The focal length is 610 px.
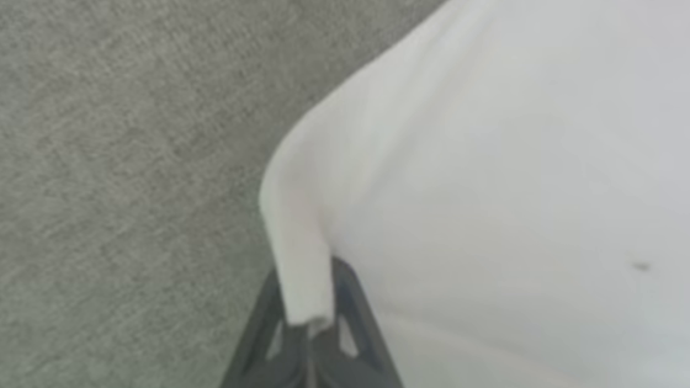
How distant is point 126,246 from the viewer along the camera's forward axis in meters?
0.11

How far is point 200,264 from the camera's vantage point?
0.11m

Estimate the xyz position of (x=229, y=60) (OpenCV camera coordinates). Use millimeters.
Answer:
(-22, -25, 116)

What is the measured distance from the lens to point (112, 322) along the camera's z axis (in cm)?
11.1

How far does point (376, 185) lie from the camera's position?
11.3cm

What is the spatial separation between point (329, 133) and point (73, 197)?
0.05 metres

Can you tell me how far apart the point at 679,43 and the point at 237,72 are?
0.09 meters

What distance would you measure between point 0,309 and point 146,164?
0.128 feet

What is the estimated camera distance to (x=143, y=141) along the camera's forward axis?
115 mm

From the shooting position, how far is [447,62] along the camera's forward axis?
11.5 cm

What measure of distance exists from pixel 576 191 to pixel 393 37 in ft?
0.15

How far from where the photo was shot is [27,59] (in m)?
0.12

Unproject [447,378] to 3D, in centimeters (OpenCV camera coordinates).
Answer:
(1.9, 3.4, 10.9)

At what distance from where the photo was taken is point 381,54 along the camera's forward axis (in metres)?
0.12

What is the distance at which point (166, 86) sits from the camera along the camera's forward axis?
11.6cm

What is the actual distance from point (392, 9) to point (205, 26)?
3.6 centimetres

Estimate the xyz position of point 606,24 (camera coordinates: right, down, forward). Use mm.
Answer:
(50, -32, 117)

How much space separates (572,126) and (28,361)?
0.365 ft
